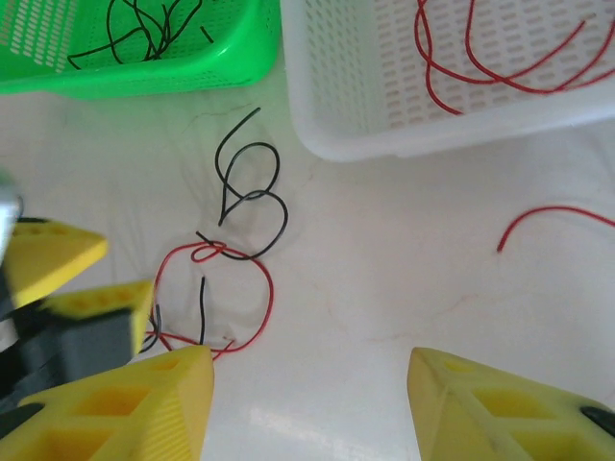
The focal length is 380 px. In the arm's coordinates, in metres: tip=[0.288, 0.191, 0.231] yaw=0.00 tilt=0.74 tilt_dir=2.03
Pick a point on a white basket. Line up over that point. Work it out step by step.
White basket: pixel (384, 144)
Where the gripper would land: (414, 320)
Offset right in the image ≈ 0.000 m
Offset up in the image ≈ 0.103 m
Image right, in the arm's axes = (cos(yaw), sin(yaw)) = (cos(0.00), sin(0.00)) = (1.000, 0.000)
Image up, in the arm's axes = (-sin(yaw), cos(yaw)) = (0.000, 1.000)
Move = offset right × image right + offset up × image up = 0.000 × (1.000, 0.000) + 0.103 × (0.000, 1.000) = (0.000, 0.103) m
New position = tip + move = (0.288, 0.191) + (0.000, 0.103) = (0.288, 0.294) m
Length of the move = √(0.000² + 0.103²) = 0.103 m
Lined up already (within 0.02 m)? 0.103 ≥ 0.02, so no
